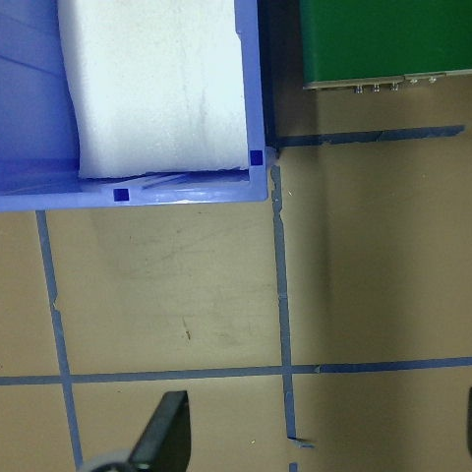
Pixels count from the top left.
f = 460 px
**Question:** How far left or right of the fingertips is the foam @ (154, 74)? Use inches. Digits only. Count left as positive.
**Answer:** +5.3

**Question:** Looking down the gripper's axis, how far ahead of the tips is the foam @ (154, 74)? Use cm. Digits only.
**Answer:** 26.4

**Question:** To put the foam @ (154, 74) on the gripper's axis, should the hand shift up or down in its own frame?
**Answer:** up

